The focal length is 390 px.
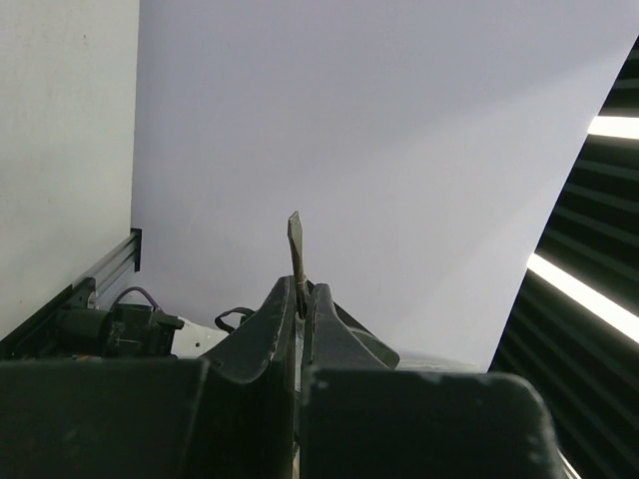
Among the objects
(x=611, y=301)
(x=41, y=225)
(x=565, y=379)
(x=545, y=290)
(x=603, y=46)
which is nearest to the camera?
(x=41, y=225)

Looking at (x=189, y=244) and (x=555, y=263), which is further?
(x=555, y=263)

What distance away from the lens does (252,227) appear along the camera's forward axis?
0.812 meters

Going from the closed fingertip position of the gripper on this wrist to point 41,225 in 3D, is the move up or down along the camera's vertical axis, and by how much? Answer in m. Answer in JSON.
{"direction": "up", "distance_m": 0.039}

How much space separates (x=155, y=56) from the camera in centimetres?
69.3

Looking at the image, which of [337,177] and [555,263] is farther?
[555,263]

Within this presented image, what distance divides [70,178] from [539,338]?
9.331ft

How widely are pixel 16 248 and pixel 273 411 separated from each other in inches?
18.38

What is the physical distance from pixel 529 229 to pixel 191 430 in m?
0.964

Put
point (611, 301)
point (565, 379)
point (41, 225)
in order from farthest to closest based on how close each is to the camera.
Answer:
point (565, 379) > point (611, 301) > point (41, 225)

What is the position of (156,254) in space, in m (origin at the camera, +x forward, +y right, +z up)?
(0.816, -0.336, -0.023)

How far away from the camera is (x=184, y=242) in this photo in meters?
0.813

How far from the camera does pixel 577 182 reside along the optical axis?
2.446 metres

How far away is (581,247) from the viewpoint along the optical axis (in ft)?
7.742

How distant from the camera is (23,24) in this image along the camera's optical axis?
14.59 inches

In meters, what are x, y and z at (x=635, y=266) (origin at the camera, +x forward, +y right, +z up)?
(2.050, 1.681, -0.121)

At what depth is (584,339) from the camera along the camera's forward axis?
2303 mm

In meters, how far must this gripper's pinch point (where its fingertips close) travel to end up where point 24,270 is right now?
0.423

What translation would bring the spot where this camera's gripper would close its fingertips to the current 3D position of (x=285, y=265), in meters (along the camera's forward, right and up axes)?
(0.695, -0.064, -0.030)

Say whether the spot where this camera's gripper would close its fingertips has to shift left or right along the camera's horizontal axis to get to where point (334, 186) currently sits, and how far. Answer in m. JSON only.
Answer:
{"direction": "right", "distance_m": 0.040}

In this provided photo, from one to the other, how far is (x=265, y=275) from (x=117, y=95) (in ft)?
1.435

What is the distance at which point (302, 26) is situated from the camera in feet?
2.286

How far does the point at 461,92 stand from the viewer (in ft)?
2.455

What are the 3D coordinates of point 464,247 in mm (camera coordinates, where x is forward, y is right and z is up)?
(870, 327, -9)

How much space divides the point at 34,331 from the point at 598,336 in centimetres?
269.8

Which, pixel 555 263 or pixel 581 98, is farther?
pixel 555 263

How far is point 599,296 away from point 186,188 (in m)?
2.412
